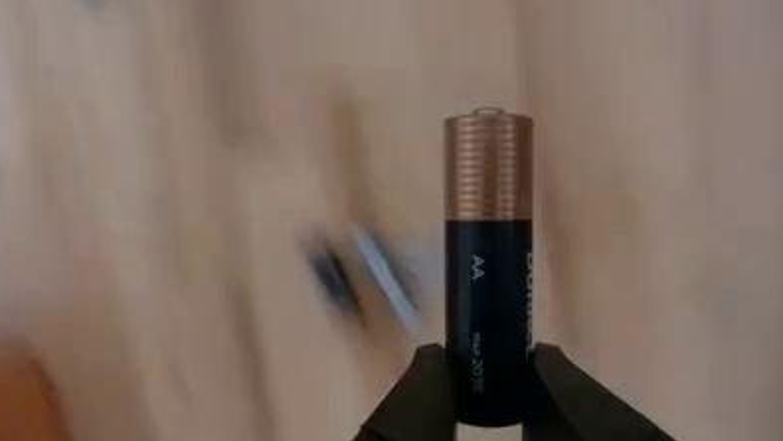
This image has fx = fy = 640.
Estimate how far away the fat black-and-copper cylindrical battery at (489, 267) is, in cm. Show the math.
Physical size ≈ 1.2 cm
Edge pixels: (447, 268), (530, 267)
Size in pixels = √((530 - 447)² + (268 - 267)²) = 83 px
Distance from the camera = focal length · physical size / size in pixels = 640 · 1.2 / 83 = 9.3 cm
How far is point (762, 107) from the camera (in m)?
0.253
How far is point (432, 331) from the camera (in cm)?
28.8
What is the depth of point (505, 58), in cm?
26.3
